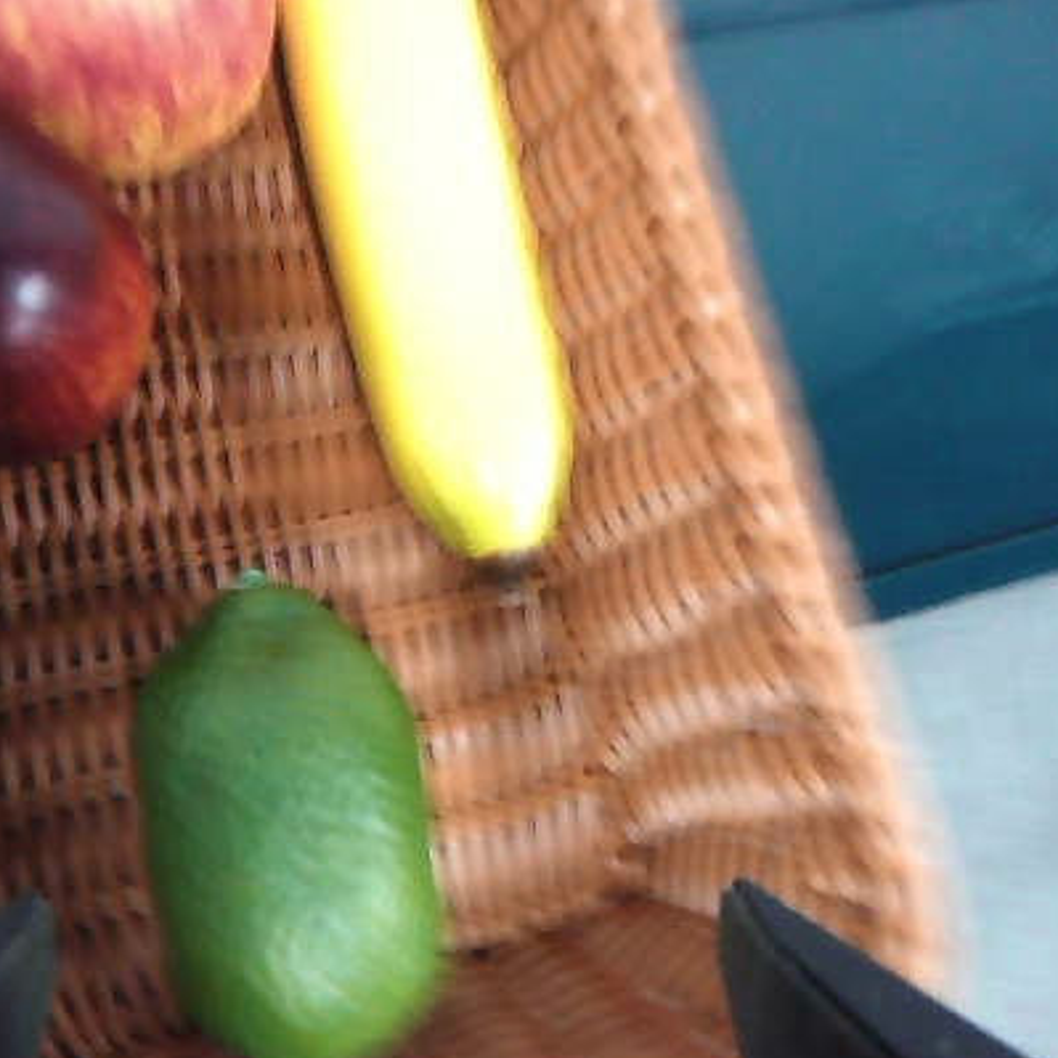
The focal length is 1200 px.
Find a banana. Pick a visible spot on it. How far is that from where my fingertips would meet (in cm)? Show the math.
Where the fingertips would meet: pixel (400, 922), depth ≈ 12.3 cm
Banana: pixel (399, 99), depth ≈ 22.4 cm
Ahead = object depth - fingertip depth = 22.4 - 12.3 = 10.1 cm
Right of the fingertips ≈ 0.0 cm
Down from the fingertips ≈ -12.9 cm
Total distance = √(ahead² + right² + down²) = √(10.1² + 0.0² + (-12.9)²) = 16.4 cm
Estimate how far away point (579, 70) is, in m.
0.233
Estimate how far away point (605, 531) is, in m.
0.246
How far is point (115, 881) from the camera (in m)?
0.239
